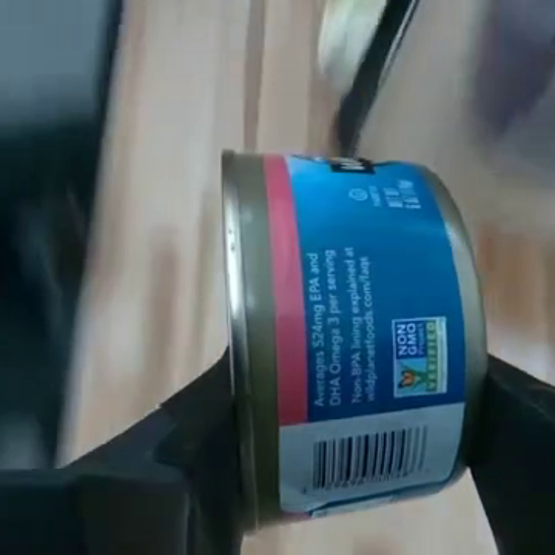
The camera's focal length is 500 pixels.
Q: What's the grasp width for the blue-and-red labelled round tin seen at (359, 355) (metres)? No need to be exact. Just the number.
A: 0.04
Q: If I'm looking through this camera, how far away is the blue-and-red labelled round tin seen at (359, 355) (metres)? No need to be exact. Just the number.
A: 0.08
